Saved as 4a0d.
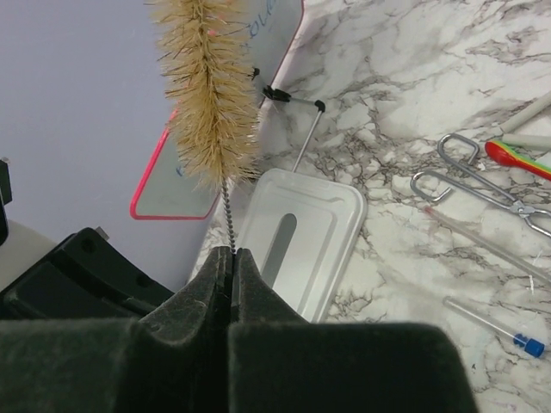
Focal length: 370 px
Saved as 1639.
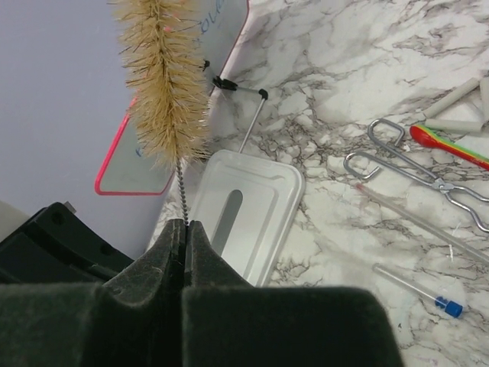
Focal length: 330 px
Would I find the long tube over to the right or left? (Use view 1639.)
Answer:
Right.
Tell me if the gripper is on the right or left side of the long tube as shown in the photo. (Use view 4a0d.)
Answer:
Left.
